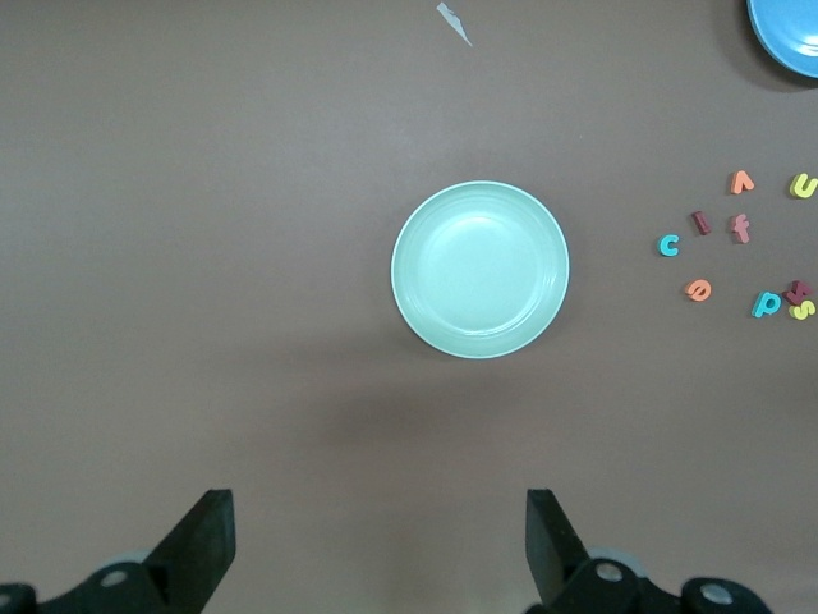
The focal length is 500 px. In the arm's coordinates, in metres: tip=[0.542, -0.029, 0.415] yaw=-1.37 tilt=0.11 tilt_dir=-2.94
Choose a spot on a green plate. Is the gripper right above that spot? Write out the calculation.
Green plate: pixel (481, 250)
Going straight down, the gripper lands at: (403, 296)
Error right in the picture ≈ 0.089 m
Error up in the picture ≈ 0.049 m
Picture right, in the arm's axes = (cos(yaw), sin(yaw)) = (cos(-1.37), sin(-1.37)) = (0.199, -0.980)
Picture up, in the arm's axes = (-sin(yaw), cos(yaw)) = (0.980, 0.199)
Move = error right · picture right + error up · picture up = 0.089 · (0.199, -0.980) + 0.049 · (0.980, 0.199) = (0.066, -0.077) m
Target = tip + move = (0.542, -0.029) + (0.066, -0.077) = (0.608, -0.106) m
Length of the move = √(0.066² + (-0.077)²) = 0.101 m
Lined up (within 0.02 m)? 0.101 ≥ 0.02, so no
